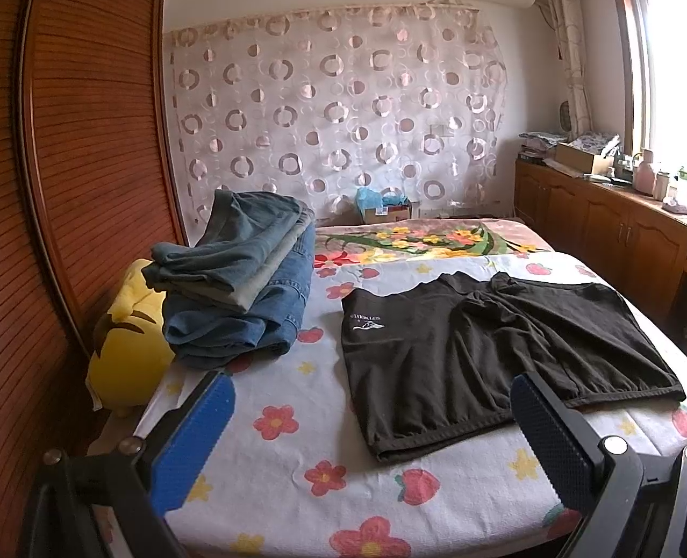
Where along the depth axis is the wooden counter, counting from the camera? [cm] Round it. Say it as you would aloud.
one hundred one centimetres

Locate the yellow plush with one point.
123,348

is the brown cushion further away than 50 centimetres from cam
not in view

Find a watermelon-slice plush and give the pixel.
not in this picture

